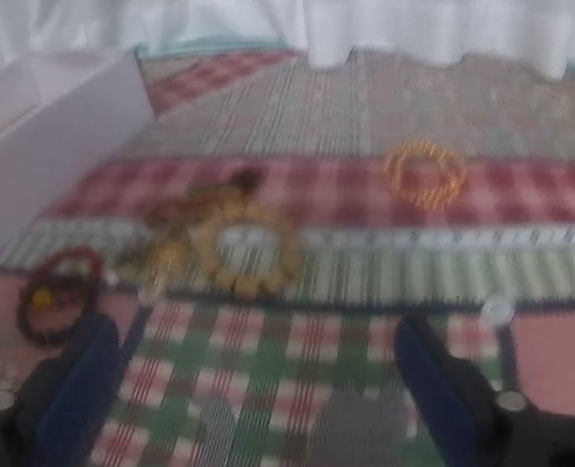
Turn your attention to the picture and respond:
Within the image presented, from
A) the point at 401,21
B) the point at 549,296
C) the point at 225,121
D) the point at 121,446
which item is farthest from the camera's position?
the point at 401,21

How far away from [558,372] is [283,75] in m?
0.47

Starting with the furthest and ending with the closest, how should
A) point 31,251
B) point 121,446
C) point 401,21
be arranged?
point 401,21
point 31,251
point 121,446

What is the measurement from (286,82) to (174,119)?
15.3 cm

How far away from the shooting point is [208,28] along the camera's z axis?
0.64 metres

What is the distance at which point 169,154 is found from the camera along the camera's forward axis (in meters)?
0.42

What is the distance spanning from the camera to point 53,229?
1.171 feet

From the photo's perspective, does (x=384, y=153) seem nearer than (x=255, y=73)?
Yes

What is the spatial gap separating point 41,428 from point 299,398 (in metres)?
0.18

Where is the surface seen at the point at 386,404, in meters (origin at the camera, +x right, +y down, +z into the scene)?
(0.058, 0.098, 0.217)

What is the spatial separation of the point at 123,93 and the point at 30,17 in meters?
0.42

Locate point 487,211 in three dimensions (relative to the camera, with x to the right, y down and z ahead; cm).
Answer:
(16.5, -1.6, 30.8)

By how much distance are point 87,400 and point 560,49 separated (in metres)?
0.59

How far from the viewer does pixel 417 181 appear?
13.60 inches

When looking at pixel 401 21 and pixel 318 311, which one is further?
pixel 401 21

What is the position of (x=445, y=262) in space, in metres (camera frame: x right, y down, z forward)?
(0.113, 0.022, 0.280)

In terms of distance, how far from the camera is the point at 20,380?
241 mm

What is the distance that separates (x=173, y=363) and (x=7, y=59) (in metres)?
0.78

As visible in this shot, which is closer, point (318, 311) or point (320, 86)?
point (318, 311)

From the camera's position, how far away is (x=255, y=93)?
1.624ft

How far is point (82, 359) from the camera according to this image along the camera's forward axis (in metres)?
0.08

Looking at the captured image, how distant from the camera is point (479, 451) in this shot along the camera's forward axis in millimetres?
67

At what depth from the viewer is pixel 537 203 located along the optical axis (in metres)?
0.30
